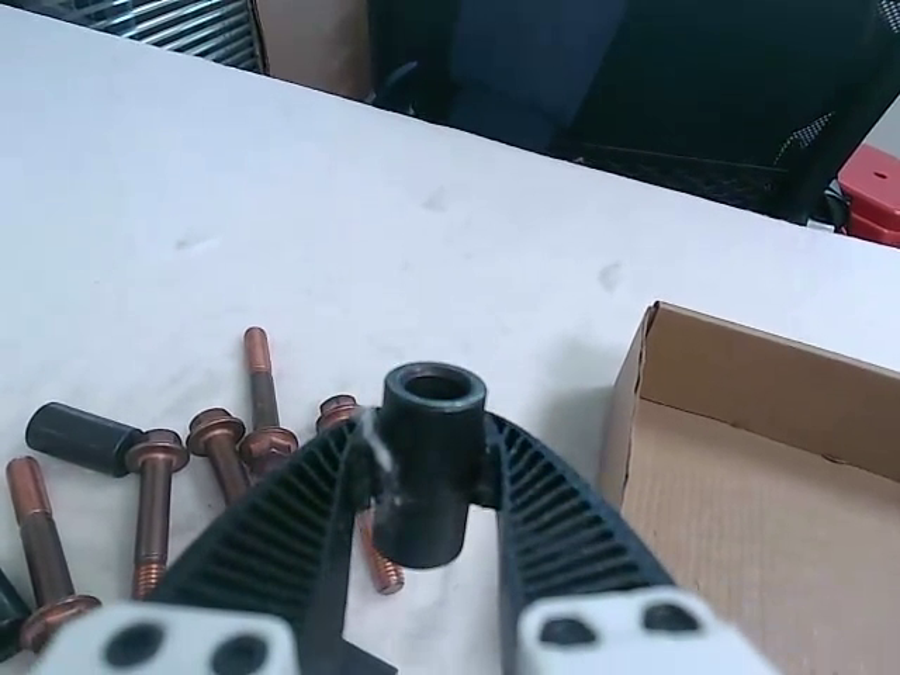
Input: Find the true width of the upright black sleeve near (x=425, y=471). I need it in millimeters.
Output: roughly 20 millimeters
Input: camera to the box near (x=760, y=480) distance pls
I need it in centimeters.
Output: roughly 25.9 centimeters
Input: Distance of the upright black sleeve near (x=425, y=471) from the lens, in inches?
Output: roughly 4.5 inches
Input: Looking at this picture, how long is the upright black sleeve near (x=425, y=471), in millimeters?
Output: roughly 41 millimeters
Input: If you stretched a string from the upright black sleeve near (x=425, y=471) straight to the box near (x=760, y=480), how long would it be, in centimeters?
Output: roughly 19.5 centimeters
